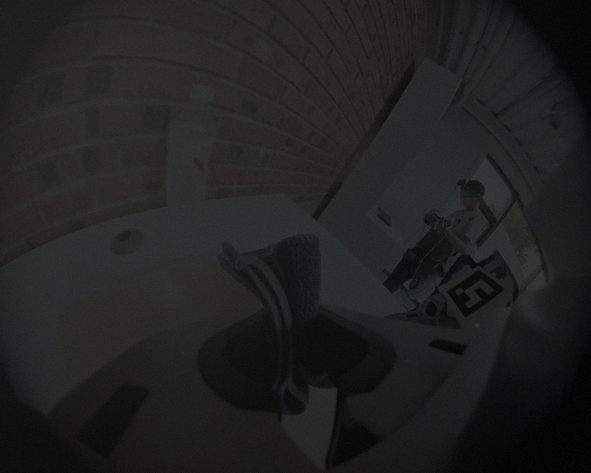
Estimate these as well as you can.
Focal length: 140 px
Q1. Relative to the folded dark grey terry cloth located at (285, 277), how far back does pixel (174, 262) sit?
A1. Around 3.6 inches deeper.

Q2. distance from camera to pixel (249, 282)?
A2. It's 3.3 inches away.

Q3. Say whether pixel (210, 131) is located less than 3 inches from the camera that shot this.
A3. No.

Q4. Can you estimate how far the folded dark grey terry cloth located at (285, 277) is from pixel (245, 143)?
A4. They're about 13.6 inches apart.

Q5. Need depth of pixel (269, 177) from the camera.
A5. 17.7 inches.

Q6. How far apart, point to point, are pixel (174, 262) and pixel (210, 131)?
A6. My estimate is 8.0 inches.

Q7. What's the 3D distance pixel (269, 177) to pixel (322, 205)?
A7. They're about 28.4 inches apart.

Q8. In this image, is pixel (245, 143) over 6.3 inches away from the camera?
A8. Yes.

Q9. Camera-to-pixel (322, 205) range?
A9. Roughly 43.4 inches from the viewpoint.

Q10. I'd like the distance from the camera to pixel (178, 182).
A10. 6.6 inches.

